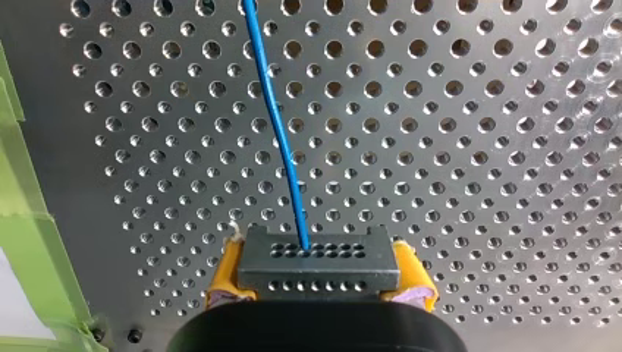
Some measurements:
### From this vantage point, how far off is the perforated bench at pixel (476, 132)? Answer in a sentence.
The perforated bench at pixel (476, 132) lies at roughly 24 centimetres from the camera.

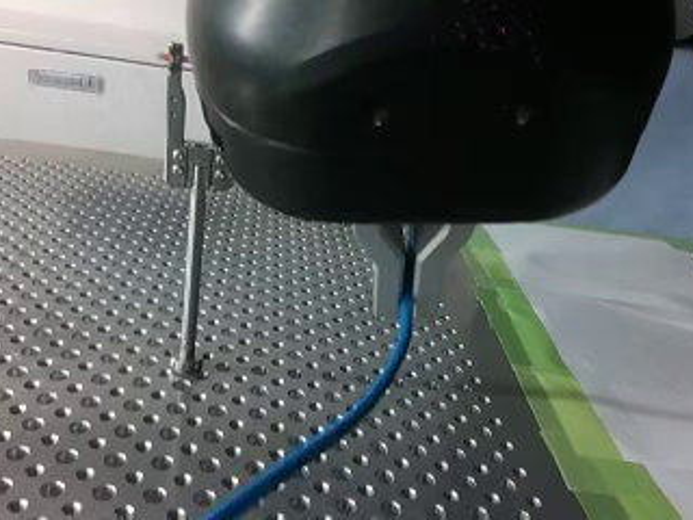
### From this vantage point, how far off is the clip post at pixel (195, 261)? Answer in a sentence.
The clip post at pixel (195, 261) lies at roughly 34 centimetres from the camera.

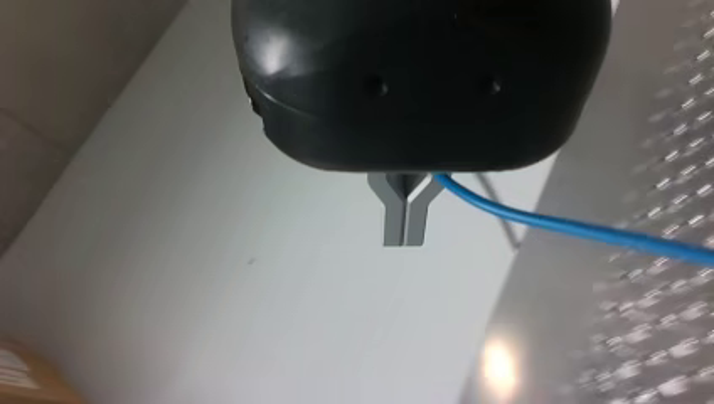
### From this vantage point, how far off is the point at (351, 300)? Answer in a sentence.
The point at (351, 300) lies at roughly 117 centimetres from the camera.

